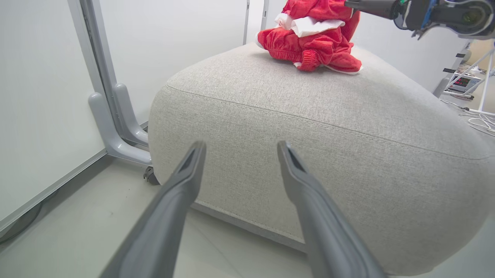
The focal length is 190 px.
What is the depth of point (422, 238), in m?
0.242
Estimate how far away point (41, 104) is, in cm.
36.9
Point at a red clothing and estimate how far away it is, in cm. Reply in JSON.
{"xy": [322, 48], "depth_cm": 30.7}
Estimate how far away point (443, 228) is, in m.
0.229
